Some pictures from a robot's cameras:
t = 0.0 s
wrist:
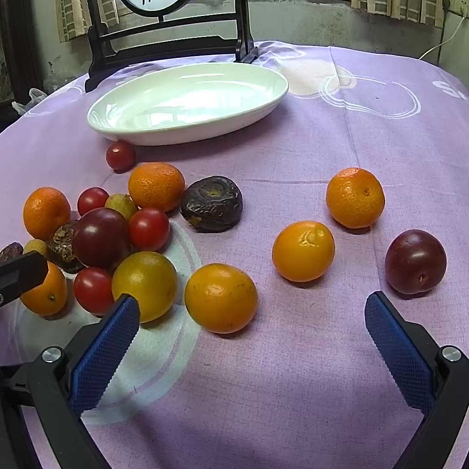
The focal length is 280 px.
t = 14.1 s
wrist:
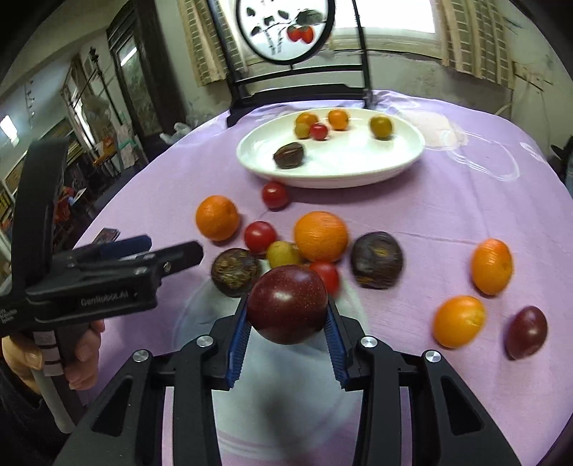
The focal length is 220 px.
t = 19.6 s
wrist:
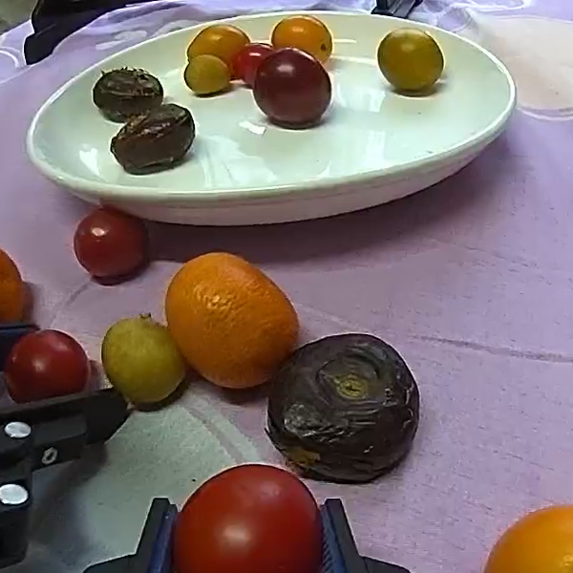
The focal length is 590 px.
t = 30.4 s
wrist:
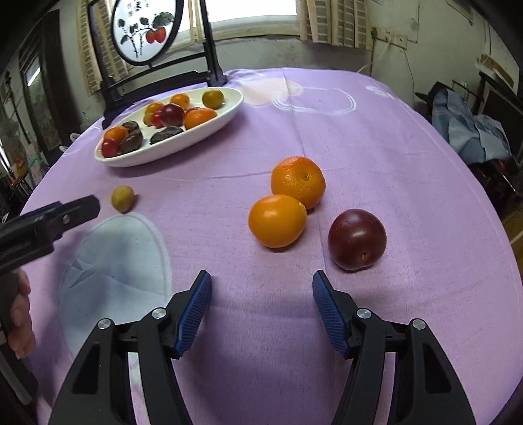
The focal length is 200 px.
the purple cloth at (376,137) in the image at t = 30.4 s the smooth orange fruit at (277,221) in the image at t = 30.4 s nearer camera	the smooth orange fruit
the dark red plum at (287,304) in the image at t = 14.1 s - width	0.04 meters
